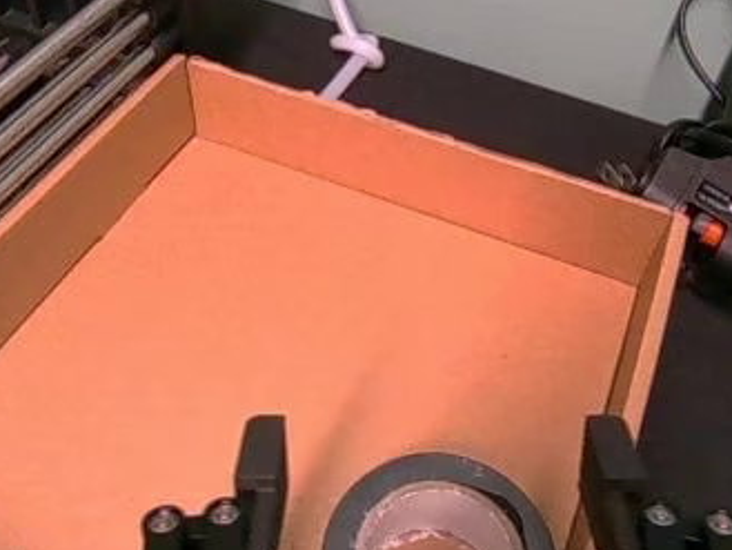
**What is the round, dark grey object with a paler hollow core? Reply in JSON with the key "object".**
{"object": "roll of tape"}

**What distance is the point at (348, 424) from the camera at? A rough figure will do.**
279 mm

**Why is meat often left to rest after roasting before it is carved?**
Resting lets the juices settle back through the meat, so less is lost when it is carved.

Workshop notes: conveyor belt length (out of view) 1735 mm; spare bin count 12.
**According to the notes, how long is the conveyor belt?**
The conveyor belt is 1735 mm long.

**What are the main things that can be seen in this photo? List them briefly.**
Open box, roll of tape, black gripper jaws, metal rods, knotted cord, black device

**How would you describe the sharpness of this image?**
Somewhat soft and low-resolution

